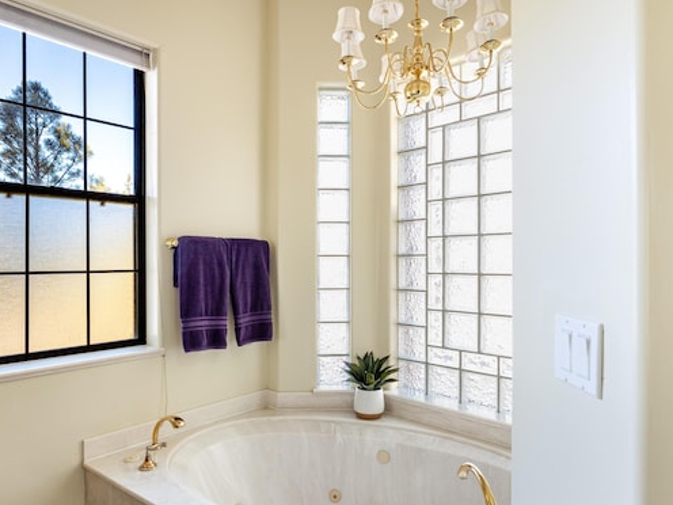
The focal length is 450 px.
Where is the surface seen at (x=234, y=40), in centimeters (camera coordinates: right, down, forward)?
(-62, -127, 275)

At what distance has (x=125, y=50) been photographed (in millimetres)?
2287

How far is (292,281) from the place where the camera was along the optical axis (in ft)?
9.29

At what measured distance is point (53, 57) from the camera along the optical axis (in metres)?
2.10

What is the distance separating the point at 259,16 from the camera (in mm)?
2892

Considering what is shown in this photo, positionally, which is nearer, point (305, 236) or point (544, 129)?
point (544, 129)

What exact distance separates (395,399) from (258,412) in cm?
84

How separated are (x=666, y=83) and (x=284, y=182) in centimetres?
236

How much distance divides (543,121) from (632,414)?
1.77ft

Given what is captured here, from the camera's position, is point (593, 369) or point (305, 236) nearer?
point (593, 369)

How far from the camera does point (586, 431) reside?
72 centimetres

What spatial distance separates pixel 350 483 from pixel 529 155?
2.11m

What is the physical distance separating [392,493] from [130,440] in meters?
1.36

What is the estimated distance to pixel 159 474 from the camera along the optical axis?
193 cm

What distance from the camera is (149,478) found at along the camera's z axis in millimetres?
1881

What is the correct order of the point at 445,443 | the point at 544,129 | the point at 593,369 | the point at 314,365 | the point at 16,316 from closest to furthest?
the point at 593,369 → the point at 544,129 → the point at 16,316 → the point at 445,443 → the point at 314,365

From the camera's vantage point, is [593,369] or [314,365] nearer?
[593,369]

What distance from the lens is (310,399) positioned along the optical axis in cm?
278

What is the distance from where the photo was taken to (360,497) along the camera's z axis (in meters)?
2.39

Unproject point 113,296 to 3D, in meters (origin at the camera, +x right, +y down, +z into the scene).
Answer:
(-1.15, 0.23, 2.31)

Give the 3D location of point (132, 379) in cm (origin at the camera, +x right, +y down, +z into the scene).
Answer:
(-102, 63, 223)

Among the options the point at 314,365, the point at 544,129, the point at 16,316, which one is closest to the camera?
the point at 544,129

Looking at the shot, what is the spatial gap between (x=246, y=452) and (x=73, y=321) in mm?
1115
